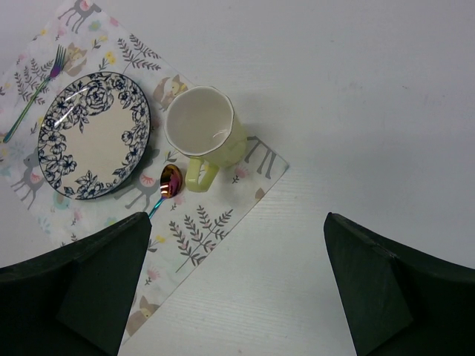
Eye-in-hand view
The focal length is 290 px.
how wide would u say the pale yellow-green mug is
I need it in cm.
7.8 centimetres
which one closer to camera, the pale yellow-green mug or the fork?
The pale yellow-green mug
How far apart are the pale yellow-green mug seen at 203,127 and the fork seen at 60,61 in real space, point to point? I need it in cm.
36.9 centimetres
